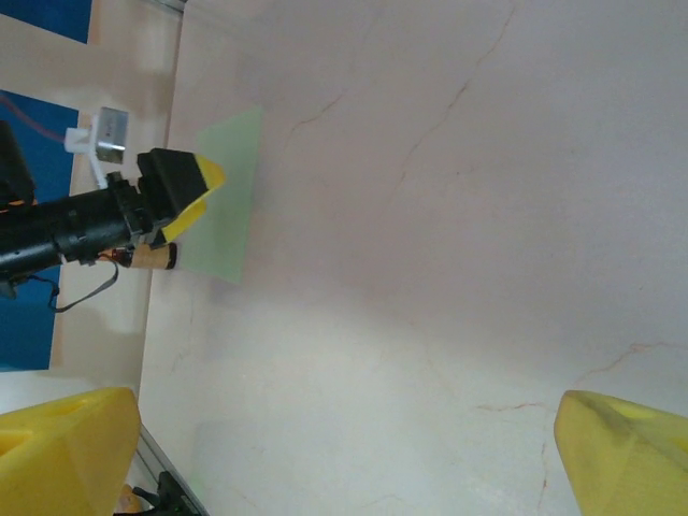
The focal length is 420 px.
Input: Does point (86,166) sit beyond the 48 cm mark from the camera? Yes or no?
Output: yes
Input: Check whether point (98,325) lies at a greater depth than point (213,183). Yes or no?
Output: yes
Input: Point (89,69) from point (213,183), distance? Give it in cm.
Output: ~47.2 cm
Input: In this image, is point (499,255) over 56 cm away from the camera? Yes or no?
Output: no
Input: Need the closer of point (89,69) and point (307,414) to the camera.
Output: point (307,414)
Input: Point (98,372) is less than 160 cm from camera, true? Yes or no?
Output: yes
